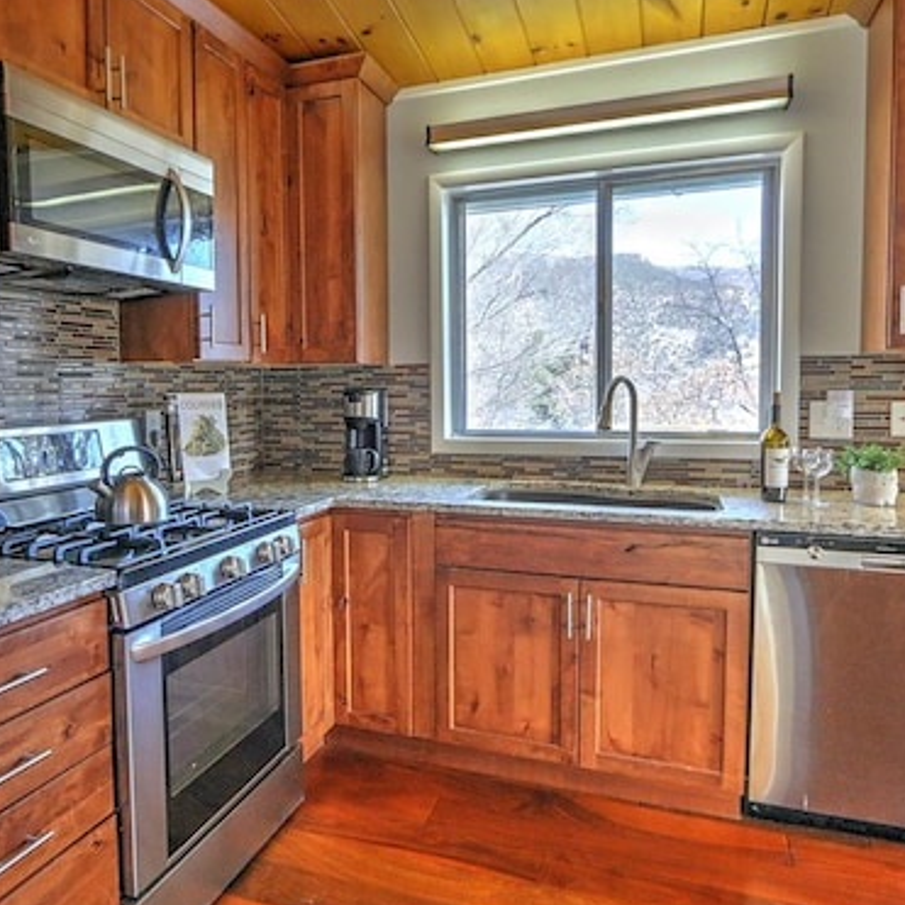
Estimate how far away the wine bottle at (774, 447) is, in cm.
230.9
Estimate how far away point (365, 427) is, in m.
2.82
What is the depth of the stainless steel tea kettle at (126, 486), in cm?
176.2
